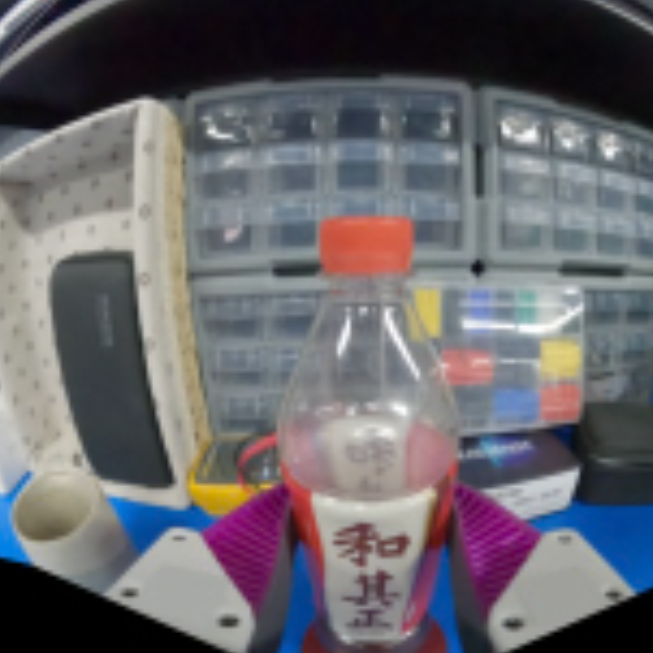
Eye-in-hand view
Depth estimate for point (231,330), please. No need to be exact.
Approximately 356 millimeters.
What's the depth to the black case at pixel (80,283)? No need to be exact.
Approximately 256 millimeters.
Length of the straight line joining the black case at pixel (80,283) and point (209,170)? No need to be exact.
Approximately 155 millimeters.
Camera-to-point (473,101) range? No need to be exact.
Approximately 291 millimeters.
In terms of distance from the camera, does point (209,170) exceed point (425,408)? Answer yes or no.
Yes.
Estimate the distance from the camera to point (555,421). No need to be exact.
Approximately 290 millimeters.
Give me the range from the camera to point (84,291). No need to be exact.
Approximately 257 millimeters.
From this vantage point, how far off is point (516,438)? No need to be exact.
Approximately 292 millimeters.
